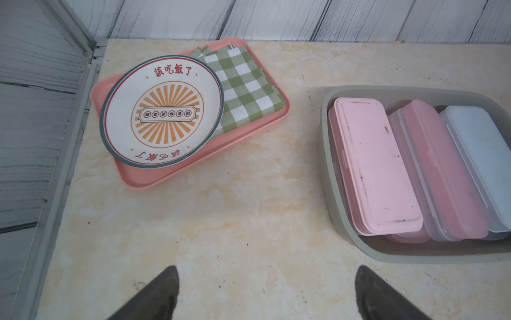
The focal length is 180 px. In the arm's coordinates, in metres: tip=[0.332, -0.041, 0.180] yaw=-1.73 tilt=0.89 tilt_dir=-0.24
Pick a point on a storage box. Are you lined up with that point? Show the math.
Storage box: pixel (329, 166)
Going straight down, the gripper lands at: (248, 258)
Error right in the image ≈ 0.103 m
Error up in the image ≈ 0.106 m
Image right, in the arm's axes = (cos(yaw), sin(yaw)) = (cos(-1.73), sin(-1.73)) = (-0.159, -0.987)
Image up, in the arm's axes = (-sin(yaw), cos(yaw)) = (0.987, -0.159)
Move = error right × image right + error up × image up = 0.103 × (-0.159, -0.987) + 0.106 × (0.987, -0.159) = (0.088, -0.119) m
Target = tip + move = (0.332, -0.041) + (0.088, -0.119) = (0.420, -0.160) m
Distance to move = √(0.088² + (-0.119)²) = 0.148 m
Lined up (within 0.02 m)? 0.148 ≥ 0.02, so no
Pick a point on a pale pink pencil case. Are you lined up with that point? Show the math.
Pale pink pencil case: pixel (376, 166)
Going straight down, the gripper lands at: (248, 258)
Error right in the image ≈ 0.175 m
Error up in the image ≈ 0.112 m
Image right, in the arm's axes = (cos(yaw), sin(yaw)) = (cos(-1.73), sin(-1.73)) = (-0.159, -0.987)
Image up, in the arm's axes = (-sin(yaw), cos(yaw)) = (0.987, -0.159)
Move = error right × image right + error up × image up = 0.175 × (-0.159, -0.987) + 0.112 × (0.987, -0.159) = (0.083, -0.191) m
Target = tip + move = (0.332, -0.041) + (0.083, -0.191) = (0.415, -0.232) m
Distance to move = √(0.083² + (-0.191)²) = 0.208 m
Lined up (within 0.02 m)? 0.208 ≥ 0.02, so no
